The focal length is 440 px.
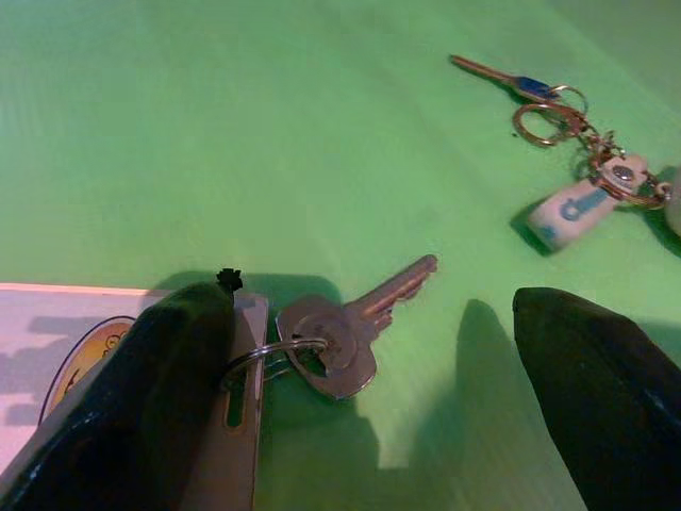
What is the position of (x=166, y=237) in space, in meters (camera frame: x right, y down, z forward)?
(-0.050, -0.006, 0.119)

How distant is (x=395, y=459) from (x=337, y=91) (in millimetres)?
127

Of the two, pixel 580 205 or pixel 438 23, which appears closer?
pixel 580 205

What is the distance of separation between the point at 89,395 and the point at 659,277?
6.28 inches

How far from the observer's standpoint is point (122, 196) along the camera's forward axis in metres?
0.123

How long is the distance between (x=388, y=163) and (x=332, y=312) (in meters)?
0.061

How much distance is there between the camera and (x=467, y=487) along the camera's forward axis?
0.097m

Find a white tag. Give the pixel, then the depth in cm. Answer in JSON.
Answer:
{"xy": [241, 447], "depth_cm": 8.8}

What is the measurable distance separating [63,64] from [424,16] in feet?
0.497

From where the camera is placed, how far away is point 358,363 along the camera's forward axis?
105 mm

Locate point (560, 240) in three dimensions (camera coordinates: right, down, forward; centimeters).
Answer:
(6.5, -0.6, 13.0)

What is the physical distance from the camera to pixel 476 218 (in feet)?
0.456

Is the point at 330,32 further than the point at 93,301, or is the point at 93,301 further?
the point at 330,32

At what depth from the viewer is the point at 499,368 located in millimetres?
113

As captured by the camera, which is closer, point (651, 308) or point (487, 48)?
point (651, 308)

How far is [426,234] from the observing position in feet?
0.434

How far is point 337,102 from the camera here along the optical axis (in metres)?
0.158

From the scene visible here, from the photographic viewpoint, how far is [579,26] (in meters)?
0.220
